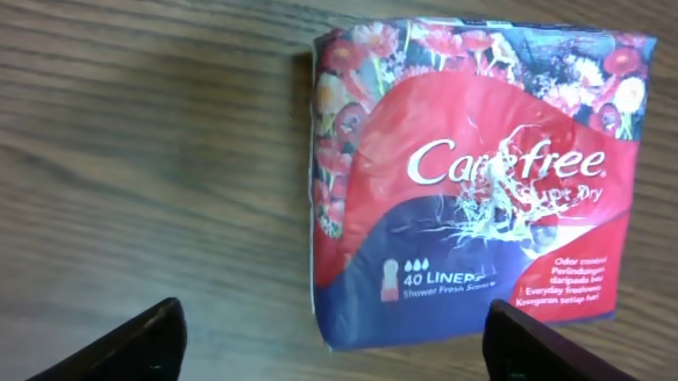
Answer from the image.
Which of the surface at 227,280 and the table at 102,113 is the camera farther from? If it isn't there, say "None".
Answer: The surface at 227,280.
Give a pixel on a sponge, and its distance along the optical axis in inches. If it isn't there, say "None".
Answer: None
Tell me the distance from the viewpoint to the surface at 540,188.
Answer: 5.1 inches.
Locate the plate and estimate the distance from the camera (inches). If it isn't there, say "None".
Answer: None
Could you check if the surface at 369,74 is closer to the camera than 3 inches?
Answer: No.
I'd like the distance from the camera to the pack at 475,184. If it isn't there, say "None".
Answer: 4.8 inches.
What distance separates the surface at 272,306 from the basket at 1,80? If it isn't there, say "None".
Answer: None
